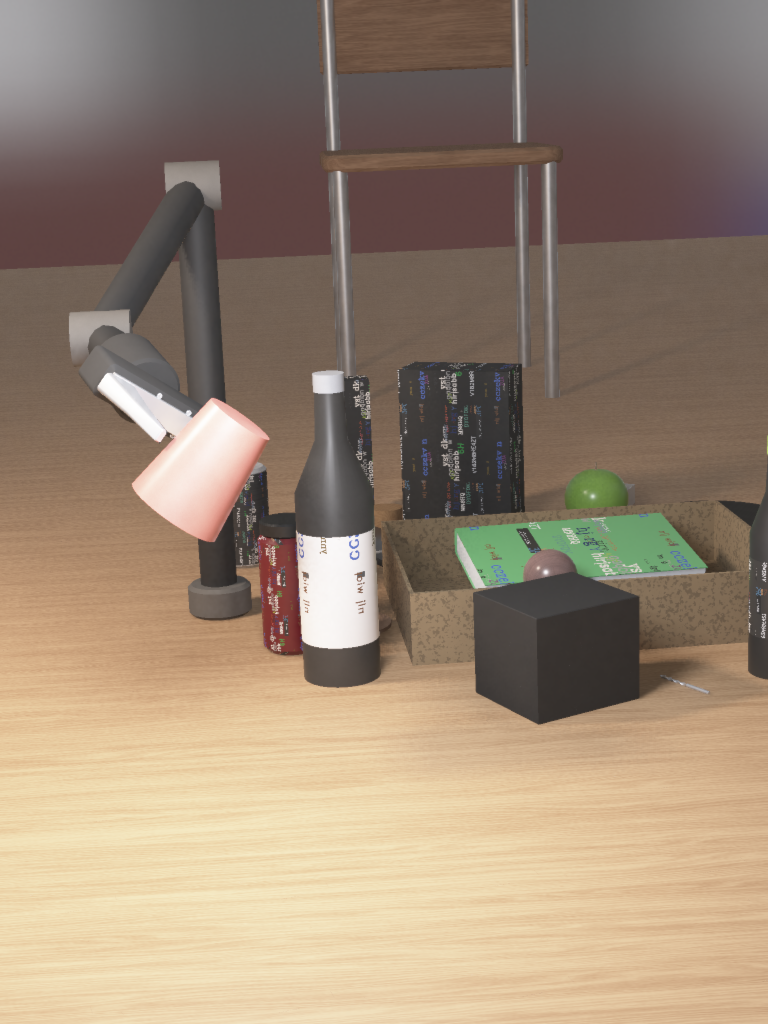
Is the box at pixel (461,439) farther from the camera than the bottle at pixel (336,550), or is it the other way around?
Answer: The box.
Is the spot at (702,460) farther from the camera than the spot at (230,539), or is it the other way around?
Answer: The spot at (702,460).
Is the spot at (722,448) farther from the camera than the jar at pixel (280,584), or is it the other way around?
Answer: The spot at (722,448).
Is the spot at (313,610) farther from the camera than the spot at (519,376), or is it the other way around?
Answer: The spot at (519,376).
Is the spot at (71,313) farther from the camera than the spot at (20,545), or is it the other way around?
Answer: The spot at (20,545).
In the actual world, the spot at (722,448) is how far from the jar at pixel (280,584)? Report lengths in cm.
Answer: 113 cm.
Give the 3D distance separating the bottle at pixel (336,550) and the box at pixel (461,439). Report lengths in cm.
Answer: 55 cm.
